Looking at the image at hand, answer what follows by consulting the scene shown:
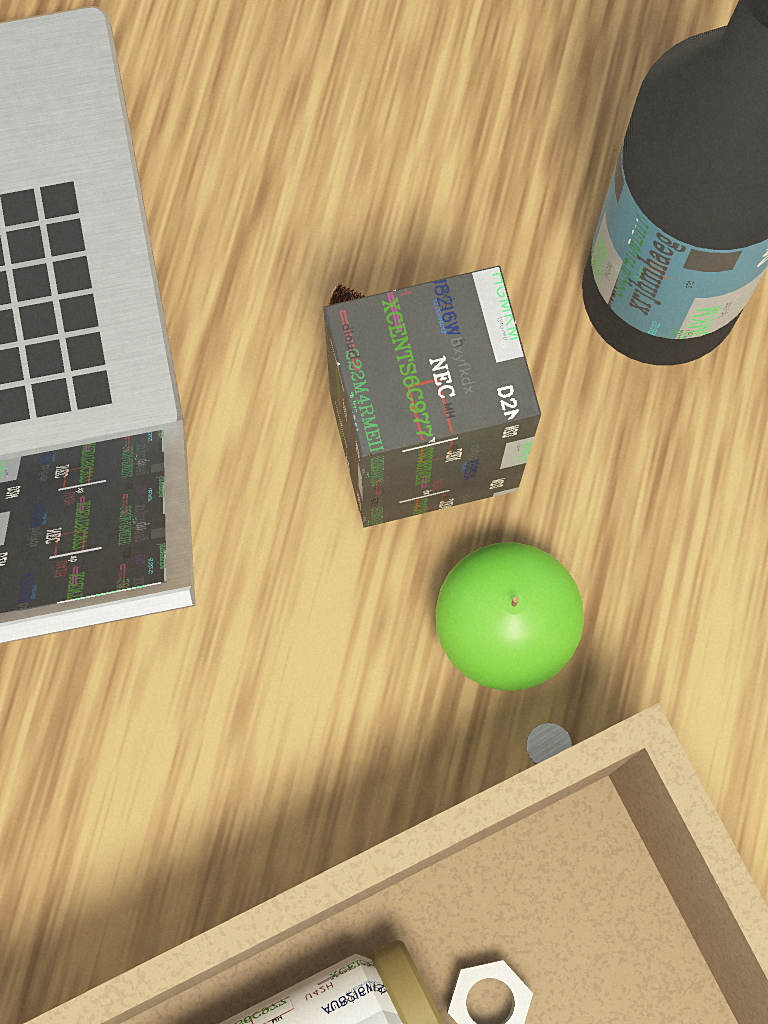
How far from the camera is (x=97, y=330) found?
88.1 centimetres

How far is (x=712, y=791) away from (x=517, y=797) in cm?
15.4

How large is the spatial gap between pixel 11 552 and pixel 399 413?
6.39 inches

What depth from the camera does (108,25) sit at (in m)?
0.917

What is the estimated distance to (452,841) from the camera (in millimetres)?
722

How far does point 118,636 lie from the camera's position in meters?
0.860

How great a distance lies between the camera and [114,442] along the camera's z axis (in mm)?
855

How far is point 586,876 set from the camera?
83.4 cm

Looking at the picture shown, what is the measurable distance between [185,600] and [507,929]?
241 millimetres

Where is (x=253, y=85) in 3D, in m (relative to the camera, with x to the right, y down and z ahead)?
(-0.063, -0.207, 0.922)

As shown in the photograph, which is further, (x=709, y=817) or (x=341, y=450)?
(x=341, y=450)

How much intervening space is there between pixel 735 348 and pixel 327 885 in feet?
1.103

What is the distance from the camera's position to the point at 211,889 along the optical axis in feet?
2.739

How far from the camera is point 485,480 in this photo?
84.0 cm

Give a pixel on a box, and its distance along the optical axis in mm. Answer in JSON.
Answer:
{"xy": [431, 395], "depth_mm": 753}

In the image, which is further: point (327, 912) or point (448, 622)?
point (448, 622)

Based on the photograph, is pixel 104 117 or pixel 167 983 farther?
pixel 104 117

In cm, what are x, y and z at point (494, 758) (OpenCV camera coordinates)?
(4.9, 11.0, 84.8)
